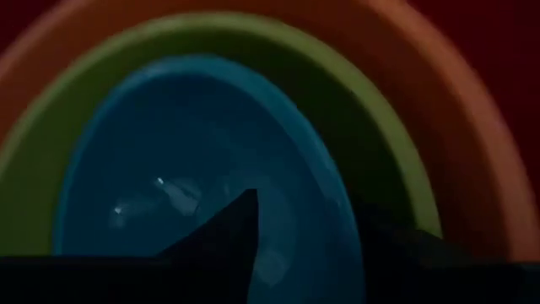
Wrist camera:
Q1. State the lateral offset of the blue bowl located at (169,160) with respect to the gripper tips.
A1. 64 mm left

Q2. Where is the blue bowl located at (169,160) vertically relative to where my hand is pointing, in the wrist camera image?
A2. 3 mm up

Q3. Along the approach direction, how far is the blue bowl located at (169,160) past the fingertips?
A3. about 34 mm

